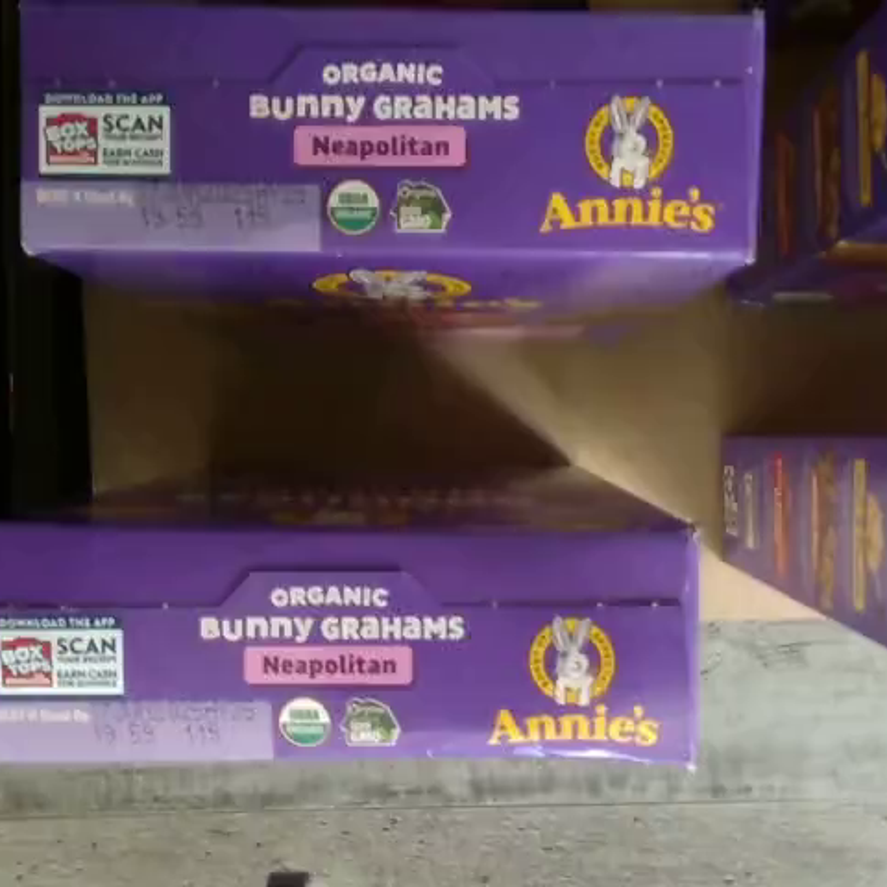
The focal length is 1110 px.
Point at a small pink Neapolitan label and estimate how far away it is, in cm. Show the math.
Pixel: (318, 146)
Edge pixels: (294, 146), (464, 146)
Apparent span = 464 − 294 = 170 px
Real span ≈ 3.1 cm
Depth = focal length × real span ÷ apparent span = 1110 × 3.1 ÷ 170 = 20.2 cm
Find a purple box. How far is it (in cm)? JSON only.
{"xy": [512, 618], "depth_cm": 20.5}
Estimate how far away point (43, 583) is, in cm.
21.1
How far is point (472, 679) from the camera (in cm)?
20.6
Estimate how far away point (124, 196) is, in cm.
20.9
